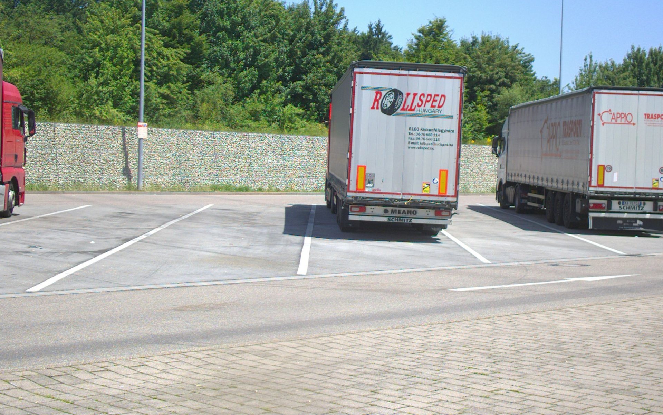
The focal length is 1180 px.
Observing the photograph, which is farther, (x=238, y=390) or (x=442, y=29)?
(x=442, y=29)

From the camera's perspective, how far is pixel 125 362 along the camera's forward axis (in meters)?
8.53

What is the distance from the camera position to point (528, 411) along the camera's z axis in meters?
7.44

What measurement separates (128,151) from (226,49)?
1005cm

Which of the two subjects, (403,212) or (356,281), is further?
(403,212)

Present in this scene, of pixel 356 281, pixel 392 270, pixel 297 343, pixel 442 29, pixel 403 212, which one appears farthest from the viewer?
pixel 442 29

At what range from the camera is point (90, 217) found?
30696mm

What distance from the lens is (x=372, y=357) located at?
30.4 ft

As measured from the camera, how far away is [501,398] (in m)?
7.85

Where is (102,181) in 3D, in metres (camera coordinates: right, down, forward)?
(-9.02, -0.86, 46.95)

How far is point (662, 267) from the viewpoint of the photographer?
71.5 feet

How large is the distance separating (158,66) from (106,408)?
1832 inches

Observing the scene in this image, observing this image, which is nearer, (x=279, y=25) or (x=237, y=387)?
(x=237, y=387)

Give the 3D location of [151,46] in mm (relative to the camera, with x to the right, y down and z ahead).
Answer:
(-7748, -6758, 51440)

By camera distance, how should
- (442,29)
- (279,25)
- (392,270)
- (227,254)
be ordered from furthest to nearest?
(442,29), (279,25), (227,254), (392,270)

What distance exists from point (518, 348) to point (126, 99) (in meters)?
43.4

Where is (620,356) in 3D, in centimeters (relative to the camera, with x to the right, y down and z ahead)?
(238, 124, 968)

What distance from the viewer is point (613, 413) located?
24.3 ft

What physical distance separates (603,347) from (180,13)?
157 ft

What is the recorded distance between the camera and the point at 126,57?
168 ft

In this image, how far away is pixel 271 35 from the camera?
2302 inches

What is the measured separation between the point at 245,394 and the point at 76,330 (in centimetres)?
429

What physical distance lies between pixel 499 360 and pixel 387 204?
61.4 feet
